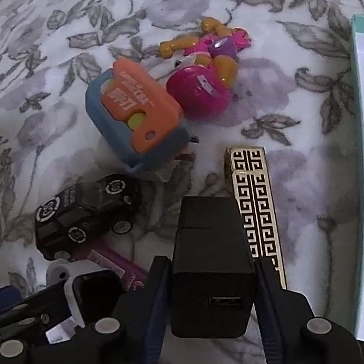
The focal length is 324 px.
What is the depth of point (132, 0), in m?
0.280
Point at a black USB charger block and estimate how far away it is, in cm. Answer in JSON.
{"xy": [211, 267], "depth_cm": 10.4}
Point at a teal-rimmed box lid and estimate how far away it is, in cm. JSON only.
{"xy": [361, 136], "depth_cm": 14.5}
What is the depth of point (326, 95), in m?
0.188
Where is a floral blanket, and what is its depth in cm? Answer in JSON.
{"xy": [4, 105], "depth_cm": 27.2}
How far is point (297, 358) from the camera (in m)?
0.068
